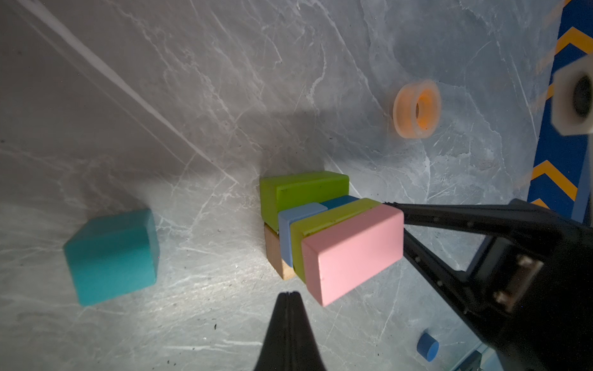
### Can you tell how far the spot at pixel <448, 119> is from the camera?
Around 26.9 centimetres.

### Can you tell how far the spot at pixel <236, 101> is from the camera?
Around 14.0 centimetres.

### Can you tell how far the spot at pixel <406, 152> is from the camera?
Around 23.9 centimetres.

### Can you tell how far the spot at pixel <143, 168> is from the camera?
Around 12.0 centimetres.

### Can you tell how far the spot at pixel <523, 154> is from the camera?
Around 41.6 centimetres.

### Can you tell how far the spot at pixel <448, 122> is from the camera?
Around 27.0 centimetres.

